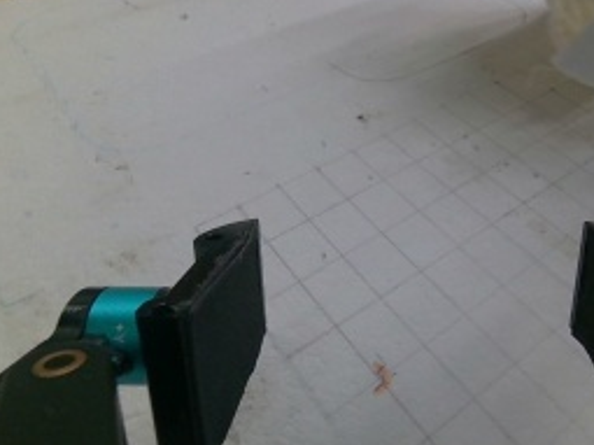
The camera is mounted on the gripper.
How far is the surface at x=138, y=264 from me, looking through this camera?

The depth is 8 inches.

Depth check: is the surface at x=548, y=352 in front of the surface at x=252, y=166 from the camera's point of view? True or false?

true

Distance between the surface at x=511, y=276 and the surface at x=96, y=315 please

That's roughly 6 inches.

